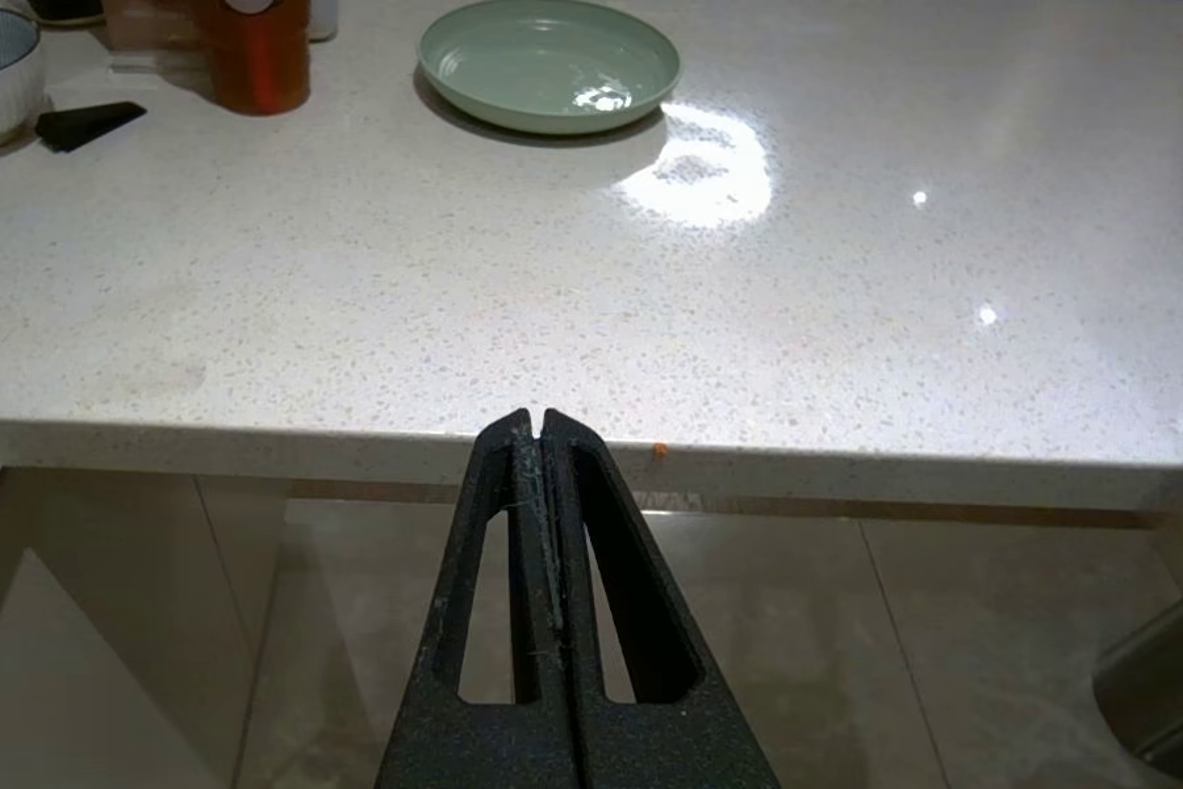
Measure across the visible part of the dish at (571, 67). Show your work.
Real span ≈ 19.7 cm
Opposite edges: (421, 67), (680, 67)
Span in pixels = 680 - 421 = 259 px
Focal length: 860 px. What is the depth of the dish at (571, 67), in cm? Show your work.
Depth = focal length * real span / span in pixels = 860 * 19.7 / 259 = 65.4 cm
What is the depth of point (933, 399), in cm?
45.8
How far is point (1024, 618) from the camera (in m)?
1.378
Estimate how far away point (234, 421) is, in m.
0.421
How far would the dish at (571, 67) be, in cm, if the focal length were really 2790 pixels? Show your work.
Depth = focal length * real span / span in pixels = 2790 * 19.7 / 259 = 212.2 cm
